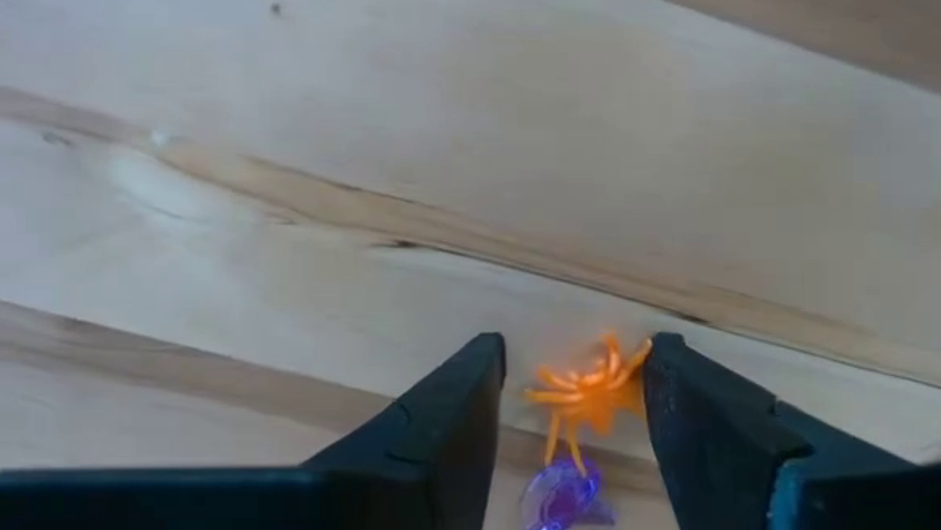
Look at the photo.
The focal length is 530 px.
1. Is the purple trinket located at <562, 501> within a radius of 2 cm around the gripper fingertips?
no
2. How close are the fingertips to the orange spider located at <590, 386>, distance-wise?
0.7 cm
